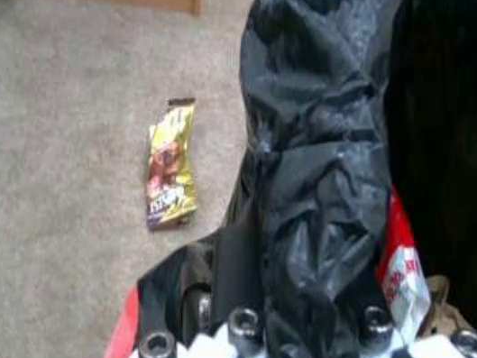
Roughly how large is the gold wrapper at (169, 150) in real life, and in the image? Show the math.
Actual span ≈ 18.6 cm
Opposite edges: (169, 103), (171, 225)
Apparent span = sqrt((171 - 169)^2 + (225 - 103)^2) = 122 px
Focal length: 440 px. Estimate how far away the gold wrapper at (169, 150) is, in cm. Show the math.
Depth = focal length * actual span / apparent span = 440 * 18.6 / 122 = 67.1 cm
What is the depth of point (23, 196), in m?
0.614
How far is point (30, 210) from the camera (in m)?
0.602
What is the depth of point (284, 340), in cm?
9.5
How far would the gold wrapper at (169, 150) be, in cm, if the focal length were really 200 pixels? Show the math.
Depth = focal length * actual span / apparent span = 200 * 18.6 / 122 = 30.5 cm
